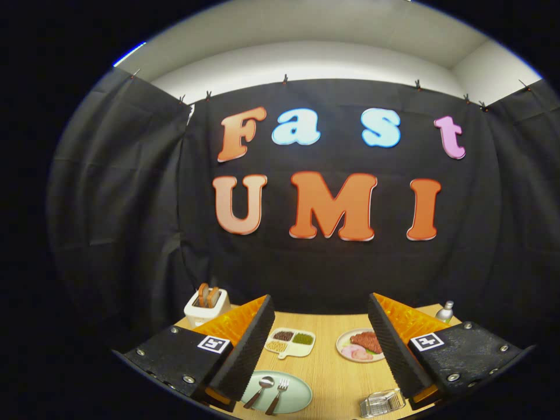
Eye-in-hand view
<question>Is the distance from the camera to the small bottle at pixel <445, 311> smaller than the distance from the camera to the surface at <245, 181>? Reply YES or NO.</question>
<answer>YES</answer>
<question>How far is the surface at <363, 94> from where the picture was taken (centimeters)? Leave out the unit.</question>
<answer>69.4</answer>
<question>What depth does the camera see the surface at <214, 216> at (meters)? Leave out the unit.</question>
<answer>0.919</answer>
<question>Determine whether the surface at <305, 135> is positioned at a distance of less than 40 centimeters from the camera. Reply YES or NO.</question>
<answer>NO</answer>
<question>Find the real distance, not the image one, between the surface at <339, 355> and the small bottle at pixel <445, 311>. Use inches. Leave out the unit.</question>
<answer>14.5</answer>
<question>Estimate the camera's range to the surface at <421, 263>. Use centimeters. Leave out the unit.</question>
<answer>63.3</answer>
